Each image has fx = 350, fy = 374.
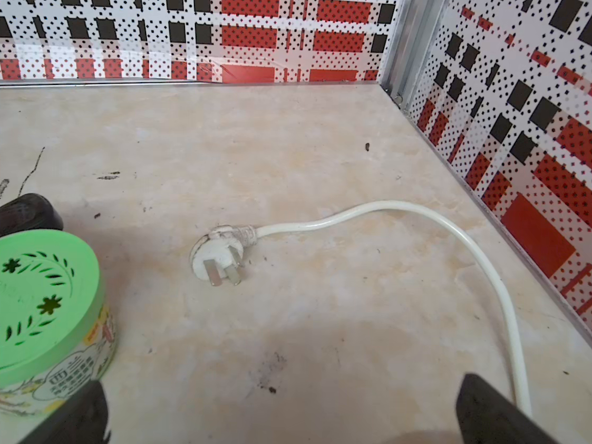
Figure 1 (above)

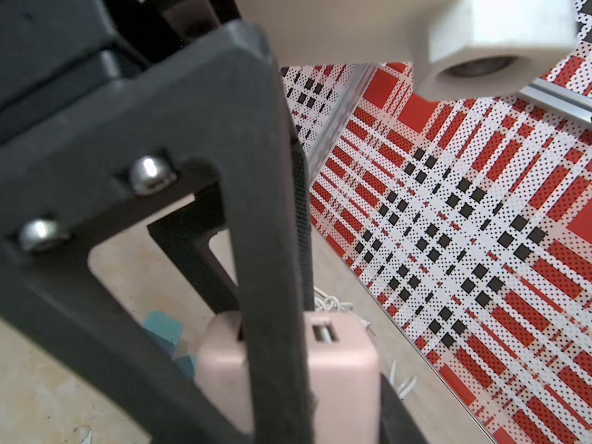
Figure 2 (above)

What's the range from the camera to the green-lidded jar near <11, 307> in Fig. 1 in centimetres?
14.6 cm
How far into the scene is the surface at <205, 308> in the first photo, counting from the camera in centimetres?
21.3 cm
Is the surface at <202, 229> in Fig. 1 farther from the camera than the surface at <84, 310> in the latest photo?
Yes
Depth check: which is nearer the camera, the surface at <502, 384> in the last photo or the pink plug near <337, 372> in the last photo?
The pink plug near <337, 372> in the last photo
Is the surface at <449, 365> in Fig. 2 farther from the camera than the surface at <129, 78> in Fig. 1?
Yes
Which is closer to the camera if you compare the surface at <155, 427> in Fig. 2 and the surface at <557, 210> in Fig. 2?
The surface at <155, 427> in Fig. 2
